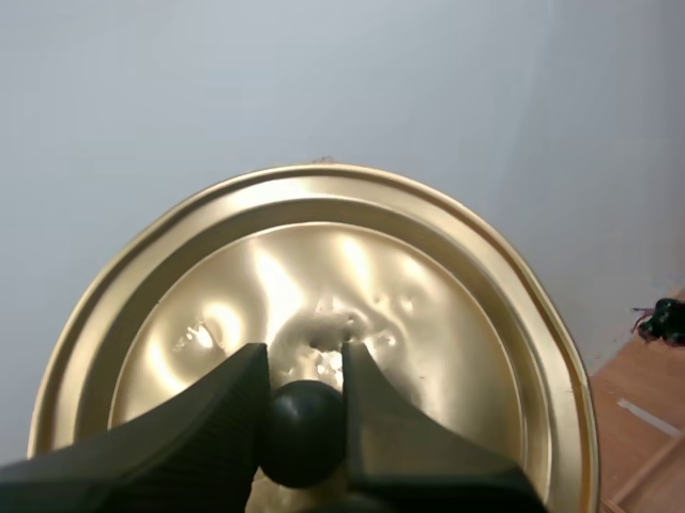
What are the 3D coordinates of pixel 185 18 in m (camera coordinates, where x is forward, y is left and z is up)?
(0.345, 0.138, 0.199)

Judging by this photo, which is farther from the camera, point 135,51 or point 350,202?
point 135,51

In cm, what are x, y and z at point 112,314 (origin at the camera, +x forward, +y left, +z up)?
(14.3, 8.2, -2.1)

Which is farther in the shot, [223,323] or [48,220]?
[48,220]

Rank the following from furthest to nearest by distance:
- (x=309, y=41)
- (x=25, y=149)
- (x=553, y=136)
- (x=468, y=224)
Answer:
(x=553, y=136) → (x=309, y=41) → (x=25, y=149) → (x=468, y=224)

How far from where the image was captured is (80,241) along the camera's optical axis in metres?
0.354

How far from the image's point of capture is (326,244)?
0.156 meters

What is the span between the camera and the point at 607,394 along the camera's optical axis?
58.1 cm

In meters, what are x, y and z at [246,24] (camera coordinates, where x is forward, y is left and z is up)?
(0.364, 0.091, 0.204)

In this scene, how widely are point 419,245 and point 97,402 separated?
12.4 cm

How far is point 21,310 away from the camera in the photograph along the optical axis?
350 mm

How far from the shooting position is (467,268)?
5.74 inches

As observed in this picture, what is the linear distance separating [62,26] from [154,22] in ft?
0.215

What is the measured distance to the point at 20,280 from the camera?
1.130ft

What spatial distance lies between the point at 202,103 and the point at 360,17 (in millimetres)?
173

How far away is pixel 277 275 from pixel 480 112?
0.409 meters

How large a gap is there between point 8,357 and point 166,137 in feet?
0.769

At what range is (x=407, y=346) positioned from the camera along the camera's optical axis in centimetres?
14.6

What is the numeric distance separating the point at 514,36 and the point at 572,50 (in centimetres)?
9.2

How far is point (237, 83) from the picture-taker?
14.60 inches

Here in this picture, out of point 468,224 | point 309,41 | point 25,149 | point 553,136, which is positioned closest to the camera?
point 468,224

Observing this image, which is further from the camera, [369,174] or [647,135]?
[647,135]

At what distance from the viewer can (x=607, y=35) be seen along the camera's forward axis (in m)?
0.520
